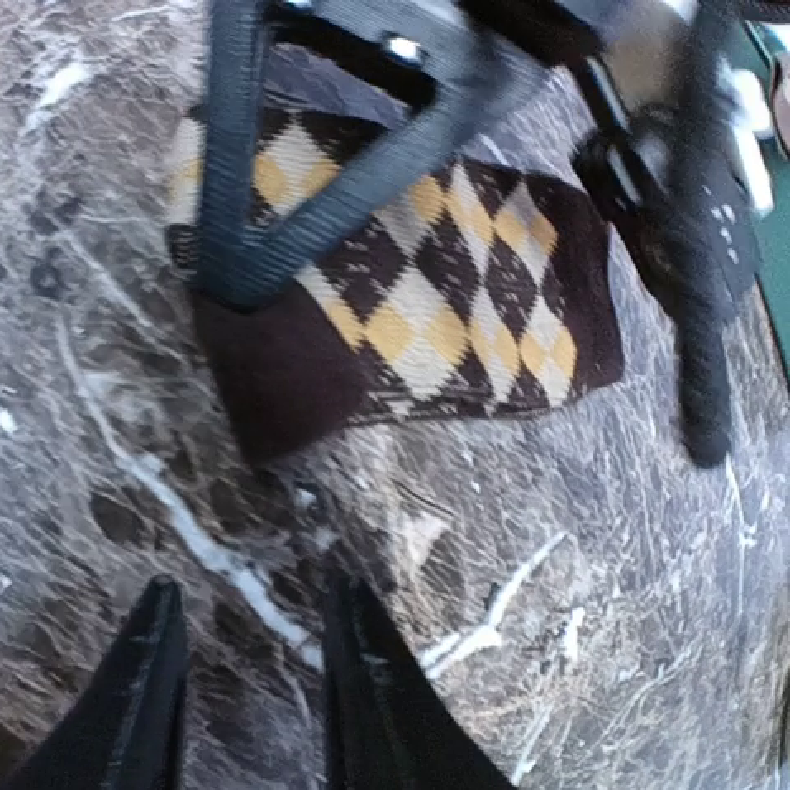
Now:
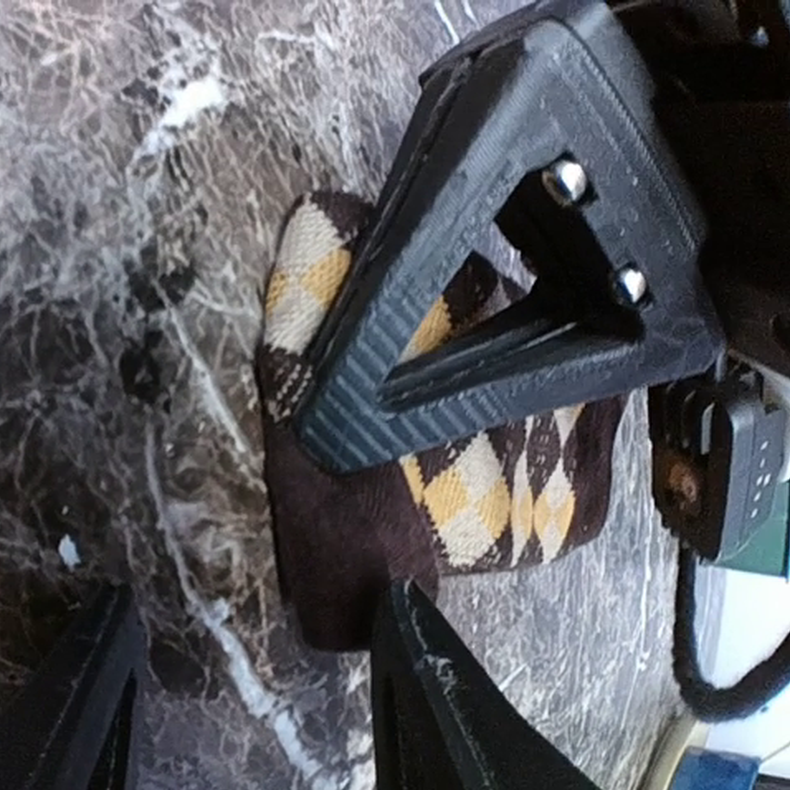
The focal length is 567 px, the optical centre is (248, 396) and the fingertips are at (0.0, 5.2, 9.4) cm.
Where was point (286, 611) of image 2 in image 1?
[225, 465]
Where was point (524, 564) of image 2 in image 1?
[521, 404]
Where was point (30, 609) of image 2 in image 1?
out of view
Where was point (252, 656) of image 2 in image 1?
[194, 510]
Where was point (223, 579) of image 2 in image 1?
[149, 435]
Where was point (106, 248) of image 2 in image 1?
[7, 201]
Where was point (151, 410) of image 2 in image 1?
[59, 305]
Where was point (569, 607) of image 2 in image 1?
[613, 468]
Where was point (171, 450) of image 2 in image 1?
[82, 332]
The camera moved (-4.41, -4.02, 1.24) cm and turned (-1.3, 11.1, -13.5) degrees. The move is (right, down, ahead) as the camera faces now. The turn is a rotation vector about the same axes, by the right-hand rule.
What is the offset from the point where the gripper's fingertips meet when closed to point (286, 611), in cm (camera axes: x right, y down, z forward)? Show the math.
In image 1: (225, 465)
Lens distortion: small
Without the rotation = (225, 465) rotated by (1.3, -11.1, 13.5) degrees = (99, 433)
Parallax in x = 99 - 286 = -187 px
Pixels from centre = 99 - 248 = -149 px
Depth = (focal length · move right - pixels from centre · move ahead) / parallax = (567 · (-4.41) - (-149) · 1.24) / (-187) = (-2500.47 - (-184.76)) / (-187) = -2315.71 / (-187) = 12.4 cm
Right of the camera ≈ 0.9 cm
Down from the camera ≈ 5.0 cm
From the fingertips = (right, down, depth) - fingertips = (0.9, 5.0, 12.4) - (0.0, 5.2, 9.4) = (0.9, -0.2, 3.0) cm
Between the fingers? no
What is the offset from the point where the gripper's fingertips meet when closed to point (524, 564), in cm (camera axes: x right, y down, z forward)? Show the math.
In image 1: (521, 404)
Lens distortion: too large to triangulate
Estimated depth ≈ 15.5 cm
Right of the camera ≈ 8.5 cm
Down from the camera ≈ 5.2 cm
From the fingertips = (right, down, depth) - fingertips = (8.5, 5.2, 15.5) - (0.0, 5.2, 9.4) = (8.5, 0.0, 6.1) cm
Between the fingers? no
